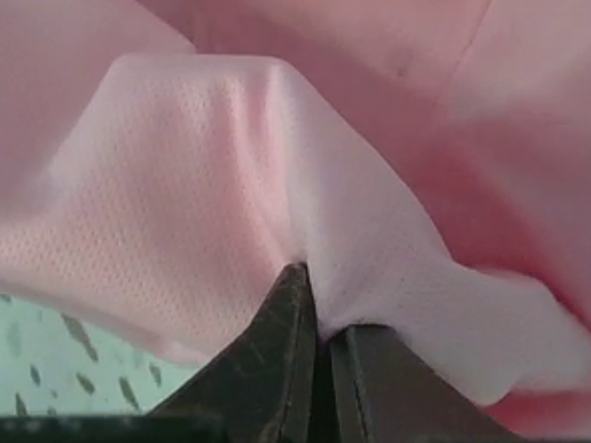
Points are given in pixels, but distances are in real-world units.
[request] Please compute the straight-line distance between pixel (477, 162) and pixel (419, 85).
[reply] 28 millimeters.
[request] Pixel (419, 85) vs pixel (585, 65): is the first one nearer the camera? True or false?
[reply] False.
[request] Say the depth of pixel (7, 81).
[reply] 184 millimeters.
[request] Find the real distance, not the image one, between pixel (585, 65) and pixel (354, 148).
[reply] 84 millimeters.
[request] Of pixel (354, 148) and pixel (189, 73), which has the smaller depth?
[reply] Pixel (354, 148).
[request] Compare pixel (477, 162) with pixel (252, 429): which one is closer to the camera?
[reply] Pixel (252, 429).
